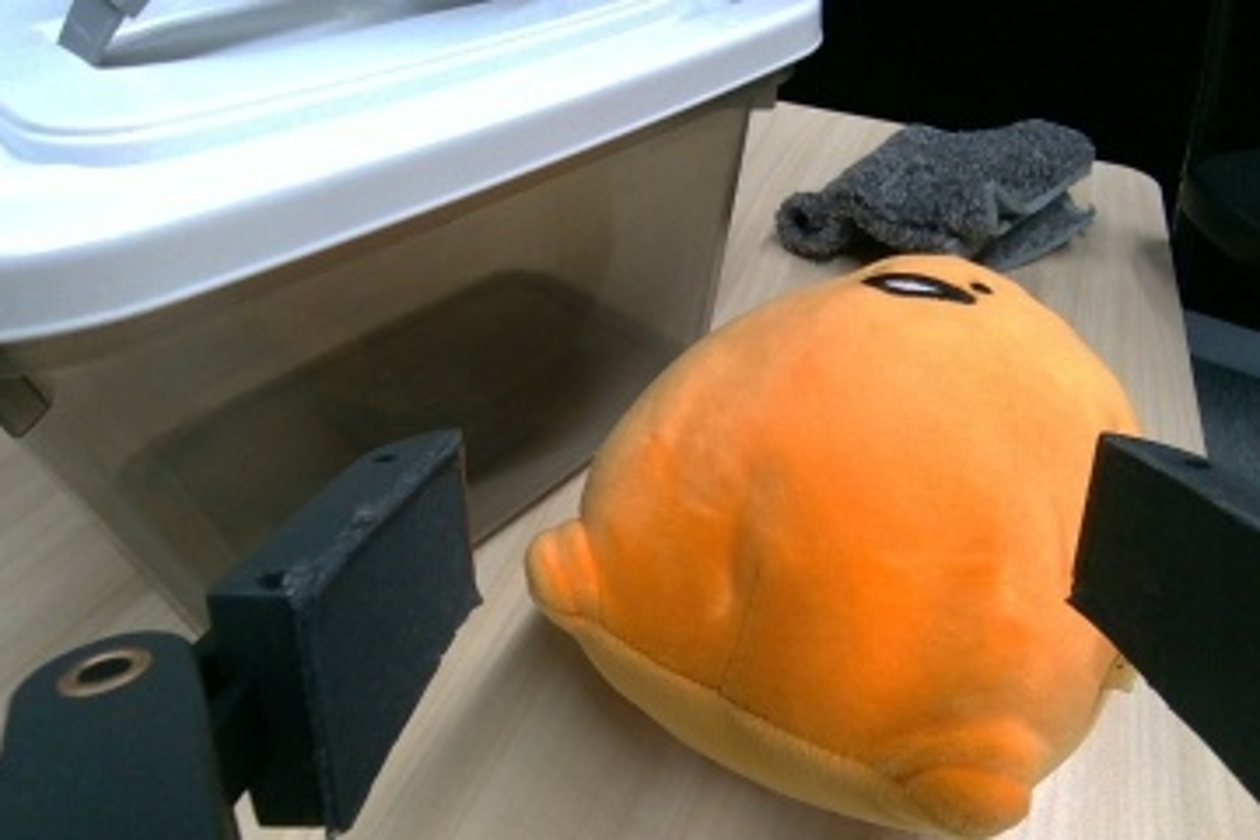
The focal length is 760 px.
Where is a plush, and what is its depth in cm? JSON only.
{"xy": [841, 526], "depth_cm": 13.6}
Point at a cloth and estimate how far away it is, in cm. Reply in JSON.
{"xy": [946, 183], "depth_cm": 36.8}
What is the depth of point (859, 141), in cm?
49.9
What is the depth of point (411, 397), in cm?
18.6
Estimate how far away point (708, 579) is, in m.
0.145
